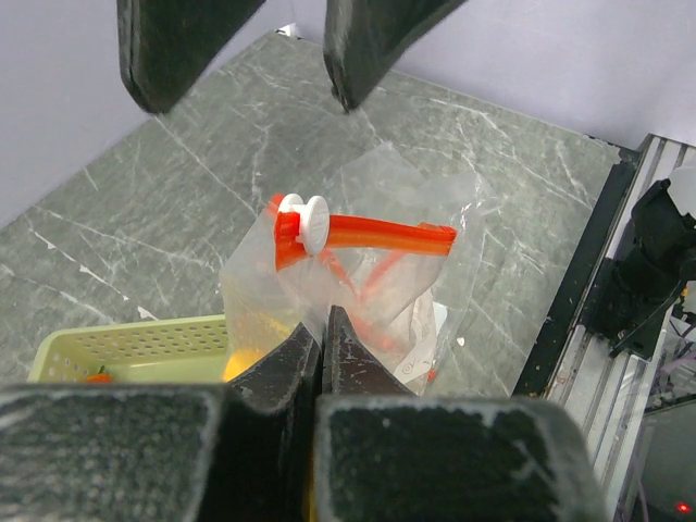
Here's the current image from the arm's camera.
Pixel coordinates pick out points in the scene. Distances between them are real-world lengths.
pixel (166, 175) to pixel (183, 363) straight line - 12.6 inches
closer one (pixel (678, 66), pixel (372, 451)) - Pixel (372, 451)
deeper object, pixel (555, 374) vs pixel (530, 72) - Pixel (530, 72)
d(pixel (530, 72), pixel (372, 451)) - 31.7 inches
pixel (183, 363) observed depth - 19.0 inches
